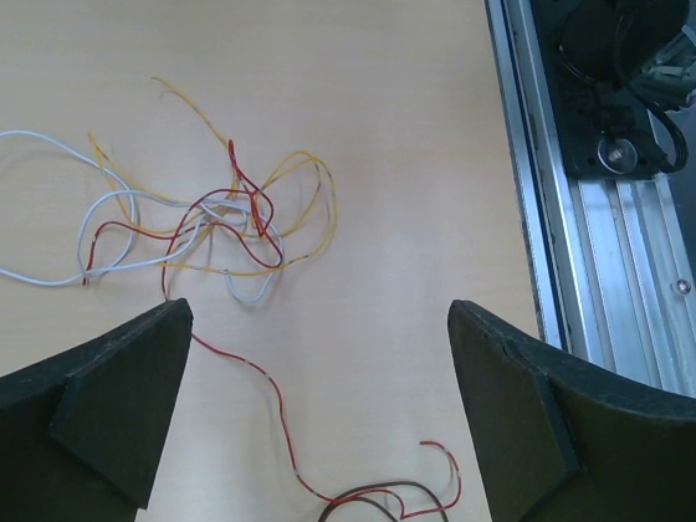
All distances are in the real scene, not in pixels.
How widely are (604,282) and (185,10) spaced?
0.342 m

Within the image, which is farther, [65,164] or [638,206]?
[638,206]

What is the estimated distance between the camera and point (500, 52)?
1.199 ft

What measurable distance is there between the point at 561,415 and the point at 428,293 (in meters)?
0.227

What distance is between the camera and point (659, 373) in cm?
31.3

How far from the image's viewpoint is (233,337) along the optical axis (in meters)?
0.280

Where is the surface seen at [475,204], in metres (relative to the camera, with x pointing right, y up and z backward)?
(0.085, 0.038, -0.326)

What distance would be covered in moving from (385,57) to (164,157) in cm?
17.0

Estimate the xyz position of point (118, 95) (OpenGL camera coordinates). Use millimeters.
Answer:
(-149, 108, -310)

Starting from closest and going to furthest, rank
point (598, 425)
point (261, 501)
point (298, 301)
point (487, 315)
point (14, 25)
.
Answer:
point (598, 425), point (487, 315), point (261, 501), point (298, 301), point (14, 25)

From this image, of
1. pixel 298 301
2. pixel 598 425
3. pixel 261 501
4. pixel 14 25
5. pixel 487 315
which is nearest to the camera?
pixel 598 425

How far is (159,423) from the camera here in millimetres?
125

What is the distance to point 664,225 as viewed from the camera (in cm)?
34.2

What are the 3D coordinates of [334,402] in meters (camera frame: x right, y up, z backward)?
(-0.008, -0.080, -0.278)

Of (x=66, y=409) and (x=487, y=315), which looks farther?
(x=487, y=315)

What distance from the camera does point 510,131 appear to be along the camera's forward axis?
1.137 ft

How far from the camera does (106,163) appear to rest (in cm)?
29.6

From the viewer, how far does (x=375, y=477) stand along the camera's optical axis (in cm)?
27.1

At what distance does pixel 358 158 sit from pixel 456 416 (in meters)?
0.173

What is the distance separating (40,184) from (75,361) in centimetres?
24.3

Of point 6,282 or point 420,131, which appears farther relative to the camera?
point 420,131

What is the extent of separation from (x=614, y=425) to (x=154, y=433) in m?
0.104

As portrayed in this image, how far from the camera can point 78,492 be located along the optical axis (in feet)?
0.283
